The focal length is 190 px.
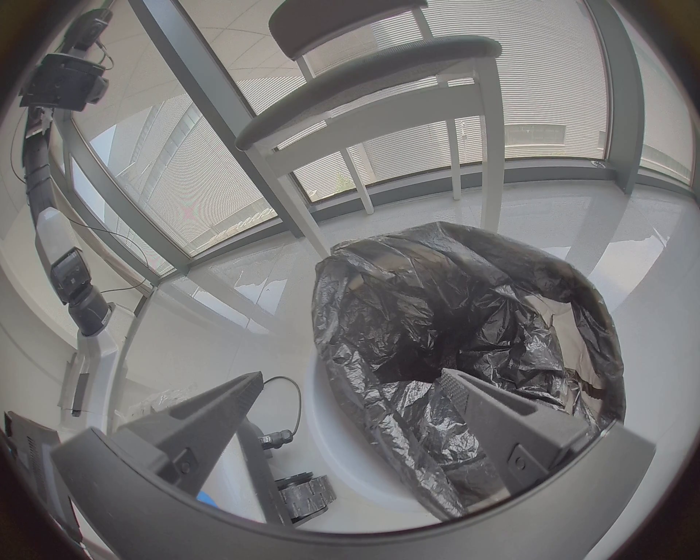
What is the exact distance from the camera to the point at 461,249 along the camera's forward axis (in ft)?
0.471

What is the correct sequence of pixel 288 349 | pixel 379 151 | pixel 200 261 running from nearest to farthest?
pixel 288 349, pixel 379 151, pixel 200 261

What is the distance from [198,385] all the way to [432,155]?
125.3 cm

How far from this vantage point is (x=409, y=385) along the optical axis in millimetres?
171

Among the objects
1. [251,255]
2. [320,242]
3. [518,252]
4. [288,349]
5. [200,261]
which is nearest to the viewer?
[518,252]

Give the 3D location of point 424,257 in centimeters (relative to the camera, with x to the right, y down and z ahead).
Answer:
(6.7, -2.1, 16.3)

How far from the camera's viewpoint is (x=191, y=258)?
4.459ft

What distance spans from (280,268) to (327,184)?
1.381ft

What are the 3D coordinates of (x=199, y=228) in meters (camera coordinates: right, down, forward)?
(-1.036, -0.358, 1.062)

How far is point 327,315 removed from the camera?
16.7 cm

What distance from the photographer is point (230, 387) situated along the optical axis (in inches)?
2.56

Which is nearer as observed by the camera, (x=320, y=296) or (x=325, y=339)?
(x=325, y=339)

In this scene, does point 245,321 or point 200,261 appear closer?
point 245,321

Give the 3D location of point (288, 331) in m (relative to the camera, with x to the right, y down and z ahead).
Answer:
(-0.185, 0.156, 0.544)

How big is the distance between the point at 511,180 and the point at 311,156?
0.731 meters

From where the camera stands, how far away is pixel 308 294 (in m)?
0.602

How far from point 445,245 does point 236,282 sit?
0.975m

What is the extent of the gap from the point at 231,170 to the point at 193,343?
847mm

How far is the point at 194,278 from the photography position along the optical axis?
121.7 cm

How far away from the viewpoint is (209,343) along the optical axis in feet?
2.212

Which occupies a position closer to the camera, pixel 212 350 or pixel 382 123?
pixel 382 123

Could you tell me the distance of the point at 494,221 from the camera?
248mm

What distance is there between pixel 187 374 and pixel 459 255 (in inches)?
40.91
